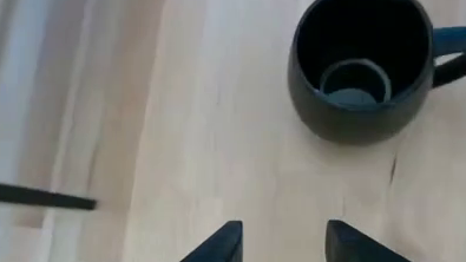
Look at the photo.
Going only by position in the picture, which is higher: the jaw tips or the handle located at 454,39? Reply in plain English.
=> The handle located at 454,39 is higher in the picture.
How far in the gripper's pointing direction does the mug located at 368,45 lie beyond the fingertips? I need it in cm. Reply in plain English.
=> The mug located at 368,45: 21.8cm.
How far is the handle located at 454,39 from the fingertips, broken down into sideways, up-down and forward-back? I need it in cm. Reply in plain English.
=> 12.3cm right, 5.0cm up and 16.3cm forward, relative to the hand.
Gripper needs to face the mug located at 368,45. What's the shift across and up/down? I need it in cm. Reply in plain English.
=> 8.4cm right and 4.4cm up, roughly.
